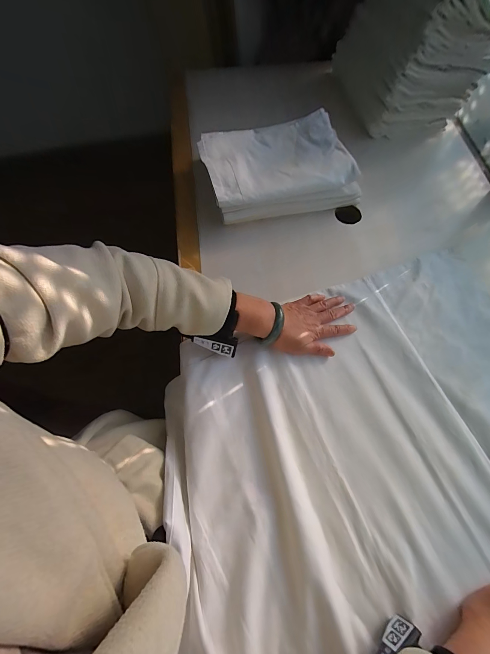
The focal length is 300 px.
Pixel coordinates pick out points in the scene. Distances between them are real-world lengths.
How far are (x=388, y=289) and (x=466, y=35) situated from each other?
52.6 centimetres

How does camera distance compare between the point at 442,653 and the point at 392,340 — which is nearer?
the point at 442,653

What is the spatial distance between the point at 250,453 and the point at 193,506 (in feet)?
0.333

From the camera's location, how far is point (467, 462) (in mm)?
395

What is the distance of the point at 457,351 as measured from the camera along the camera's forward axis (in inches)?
18.77

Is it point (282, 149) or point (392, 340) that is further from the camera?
point (282, 149)

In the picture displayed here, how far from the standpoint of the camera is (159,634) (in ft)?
0.484

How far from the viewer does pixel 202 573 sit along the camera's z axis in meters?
0.346

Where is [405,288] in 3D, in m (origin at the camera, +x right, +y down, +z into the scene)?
(0.297, -0.065, 0.540)

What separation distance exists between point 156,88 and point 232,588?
4.234 ft

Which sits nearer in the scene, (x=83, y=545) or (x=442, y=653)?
(x=83, y=545)

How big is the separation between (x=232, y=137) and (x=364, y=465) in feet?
2.219

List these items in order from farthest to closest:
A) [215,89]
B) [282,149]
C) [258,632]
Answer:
[215,89], [282,149], [258,632]

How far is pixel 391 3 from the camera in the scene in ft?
2.471

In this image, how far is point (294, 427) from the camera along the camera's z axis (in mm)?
427

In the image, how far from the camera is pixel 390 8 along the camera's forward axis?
76.0cm

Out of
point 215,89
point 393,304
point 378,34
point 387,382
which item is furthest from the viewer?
point 215,89

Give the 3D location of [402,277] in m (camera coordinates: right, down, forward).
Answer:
(0.295, -0.086, 0.550)

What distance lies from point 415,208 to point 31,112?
1.184m

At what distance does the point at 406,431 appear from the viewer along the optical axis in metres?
0.415

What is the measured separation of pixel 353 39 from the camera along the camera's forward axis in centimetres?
81.1

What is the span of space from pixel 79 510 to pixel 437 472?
0.441 m

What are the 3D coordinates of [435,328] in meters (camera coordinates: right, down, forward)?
(0.331, 0.007, 0.500)
